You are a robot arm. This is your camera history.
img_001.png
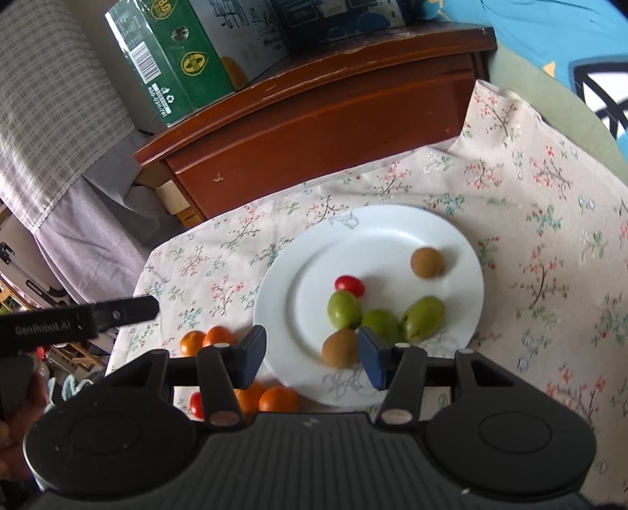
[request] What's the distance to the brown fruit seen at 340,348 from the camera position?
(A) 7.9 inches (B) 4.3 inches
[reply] (A) 7.9 inches
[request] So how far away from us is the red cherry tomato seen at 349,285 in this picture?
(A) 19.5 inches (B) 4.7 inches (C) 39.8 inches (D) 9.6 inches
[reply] (D) 9.6 inches
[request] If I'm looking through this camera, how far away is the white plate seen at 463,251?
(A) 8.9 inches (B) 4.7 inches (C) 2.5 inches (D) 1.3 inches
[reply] (A) 8.9 inches
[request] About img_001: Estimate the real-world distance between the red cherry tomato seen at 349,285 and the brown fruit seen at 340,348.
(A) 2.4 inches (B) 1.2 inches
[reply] (A) 2.4 inches
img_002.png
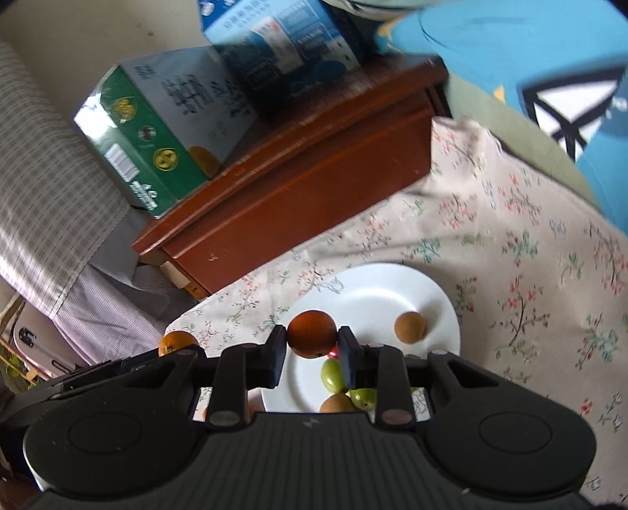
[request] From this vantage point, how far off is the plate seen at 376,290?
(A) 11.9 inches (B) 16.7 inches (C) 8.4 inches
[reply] (A) 11.9 inches
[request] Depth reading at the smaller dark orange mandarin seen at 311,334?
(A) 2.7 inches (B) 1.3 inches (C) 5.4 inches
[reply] (C) 5.4 inches
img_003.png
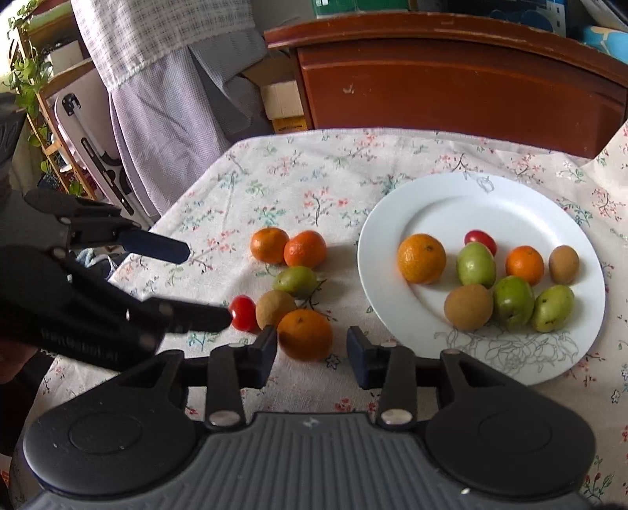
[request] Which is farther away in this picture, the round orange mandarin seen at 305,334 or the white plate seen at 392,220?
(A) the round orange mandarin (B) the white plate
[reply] (B) the white plate
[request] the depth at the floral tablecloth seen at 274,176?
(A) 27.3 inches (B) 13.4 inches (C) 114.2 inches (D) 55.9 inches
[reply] (B) 13.4 inches
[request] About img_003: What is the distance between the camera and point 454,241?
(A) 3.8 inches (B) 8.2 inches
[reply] (B) 8.2 inches
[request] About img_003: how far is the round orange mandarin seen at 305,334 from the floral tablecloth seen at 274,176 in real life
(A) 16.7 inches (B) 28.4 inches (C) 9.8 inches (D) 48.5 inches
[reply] (C) 9.8 inches
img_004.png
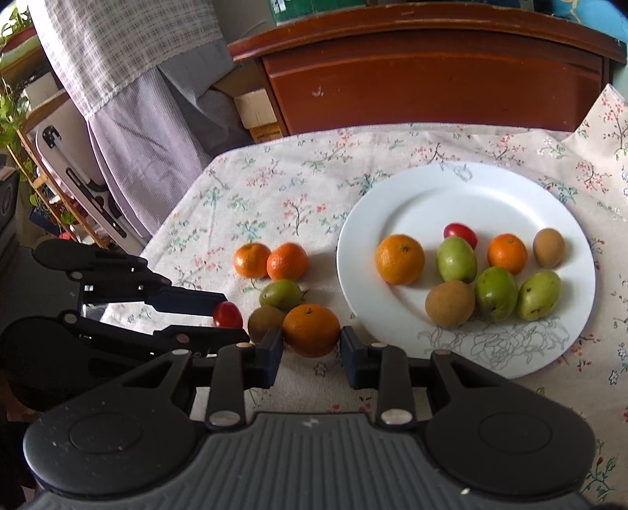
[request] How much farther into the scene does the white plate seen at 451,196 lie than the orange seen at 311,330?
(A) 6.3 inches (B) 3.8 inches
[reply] (B) 3.8 inches
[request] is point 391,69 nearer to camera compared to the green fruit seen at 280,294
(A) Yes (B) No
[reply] (B) No
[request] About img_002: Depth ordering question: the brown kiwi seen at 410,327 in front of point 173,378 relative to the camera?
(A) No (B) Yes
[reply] (A) No
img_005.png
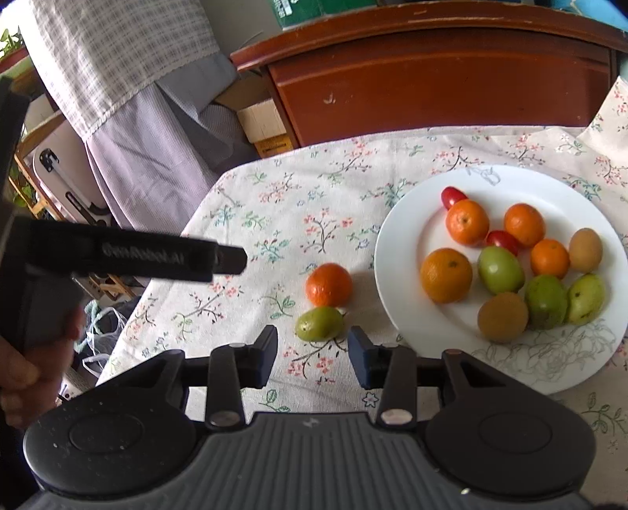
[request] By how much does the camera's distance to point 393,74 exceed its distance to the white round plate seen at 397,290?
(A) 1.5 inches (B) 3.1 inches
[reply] (B) 3.1 inches
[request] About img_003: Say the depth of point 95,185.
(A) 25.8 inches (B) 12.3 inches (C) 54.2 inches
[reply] (A) 25.8 inches
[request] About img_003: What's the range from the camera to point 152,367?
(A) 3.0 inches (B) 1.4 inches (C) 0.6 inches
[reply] (A) 3.0 inches
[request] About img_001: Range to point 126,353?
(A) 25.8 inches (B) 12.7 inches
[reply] (B) 12.7 inches
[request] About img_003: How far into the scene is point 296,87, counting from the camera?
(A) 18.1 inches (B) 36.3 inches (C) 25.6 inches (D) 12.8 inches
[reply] (A) 18.1 inches
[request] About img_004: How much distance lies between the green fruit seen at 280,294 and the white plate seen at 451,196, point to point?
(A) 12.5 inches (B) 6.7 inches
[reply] (B) 6.7 inches
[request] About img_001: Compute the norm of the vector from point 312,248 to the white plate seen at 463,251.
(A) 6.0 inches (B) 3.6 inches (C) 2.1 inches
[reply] (A) 6.0 inches
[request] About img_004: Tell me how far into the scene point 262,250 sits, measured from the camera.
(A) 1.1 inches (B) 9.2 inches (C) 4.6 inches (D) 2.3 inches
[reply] (B) 9.2 inches
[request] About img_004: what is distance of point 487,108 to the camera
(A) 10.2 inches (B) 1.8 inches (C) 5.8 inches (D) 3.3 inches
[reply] (A) 10.2 inches
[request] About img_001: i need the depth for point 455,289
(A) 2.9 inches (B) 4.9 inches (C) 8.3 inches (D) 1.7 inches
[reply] (C) 8.3 inches
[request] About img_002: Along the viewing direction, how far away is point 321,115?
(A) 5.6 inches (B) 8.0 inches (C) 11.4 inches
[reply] (C) 11.4 inches
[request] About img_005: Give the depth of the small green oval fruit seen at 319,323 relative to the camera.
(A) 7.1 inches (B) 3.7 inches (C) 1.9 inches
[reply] (A) 7.1 inches
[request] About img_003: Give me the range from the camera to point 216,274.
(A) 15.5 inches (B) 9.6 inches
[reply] (B) 9.6 inches
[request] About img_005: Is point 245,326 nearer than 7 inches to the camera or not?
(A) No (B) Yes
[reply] (A) No
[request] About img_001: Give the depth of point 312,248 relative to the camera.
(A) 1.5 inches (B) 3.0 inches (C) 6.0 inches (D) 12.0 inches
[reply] (D) 12.0 inches
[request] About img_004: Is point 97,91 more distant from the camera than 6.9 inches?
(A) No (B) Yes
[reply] (B) Yes
